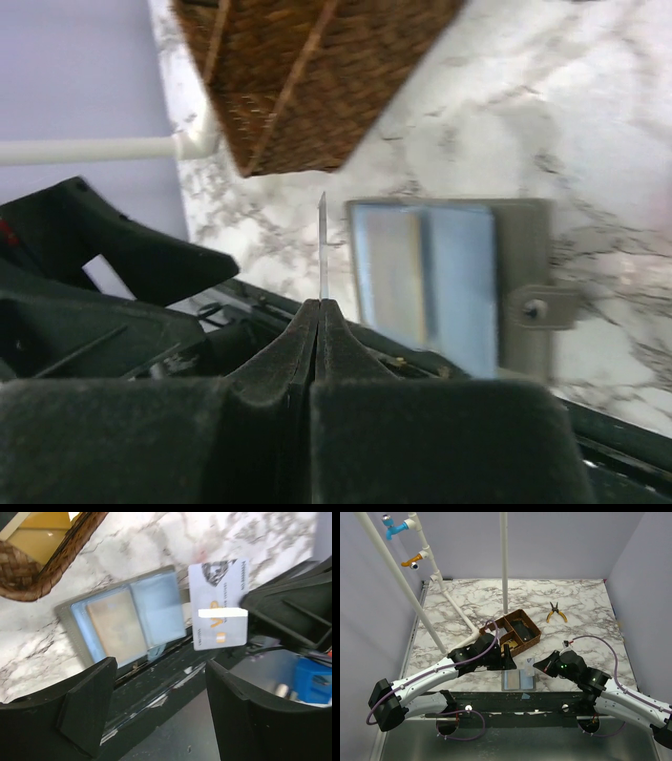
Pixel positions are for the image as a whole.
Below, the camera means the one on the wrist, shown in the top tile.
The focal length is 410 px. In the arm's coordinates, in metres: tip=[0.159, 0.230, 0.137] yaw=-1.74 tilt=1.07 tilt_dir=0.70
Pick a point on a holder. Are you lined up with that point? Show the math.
Holder: pixel (462, 275)
Spot straight below the gripper: (487, 261)
Gap right in the image ≈ -0.019 m
Gap up in the image ≈ -0.013 m
Image right, in the arm's axes = (cos(yaw), sin(yaw)) = (cos(-1.74), sin(-1.74)) = (-0.168, -0.986)
Image up, in the arm's axes = (-sin(yaw), cos(yaw)) = (0.986, -0.168)
Move = gap right × image right + gap up × image up = -0.019 × (-0.168, -0.986) + (-0.013) × (0.986, -0.168) = (-0.010, 0.021) m
Goal = tip + move = (0.159, 0.230) + (-0.010, 0.021) = (0.149, 0.251) m
Length of the move = √((-0.010)² + 0.021²) = 0.023 m
Lined up (within 0.02 m)? 0.023 ≥ 0.02, so no
